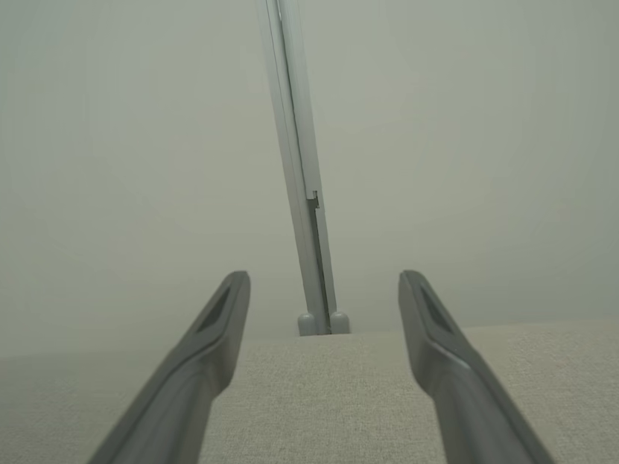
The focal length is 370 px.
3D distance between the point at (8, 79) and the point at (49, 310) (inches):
20
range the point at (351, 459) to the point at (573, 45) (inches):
27
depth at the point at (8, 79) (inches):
29
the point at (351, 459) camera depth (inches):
10
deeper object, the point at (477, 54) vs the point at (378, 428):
point at (477, 54)
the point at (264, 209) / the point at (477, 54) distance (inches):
18
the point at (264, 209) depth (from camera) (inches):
29
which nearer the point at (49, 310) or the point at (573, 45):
point at (573, 45)
